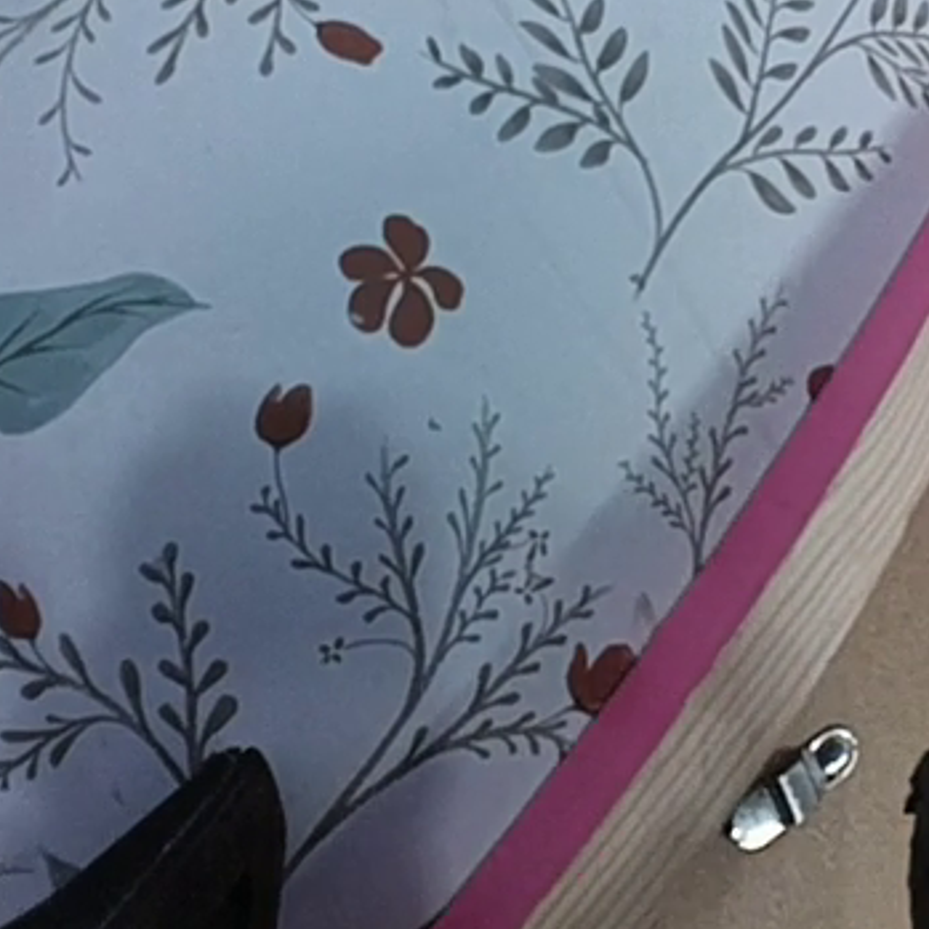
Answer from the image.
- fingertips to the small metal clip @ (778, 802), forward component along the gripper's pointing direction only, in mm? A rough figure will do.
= 12
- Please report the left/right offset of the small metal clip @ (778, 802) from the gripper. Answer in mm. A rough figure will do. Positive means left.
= -25
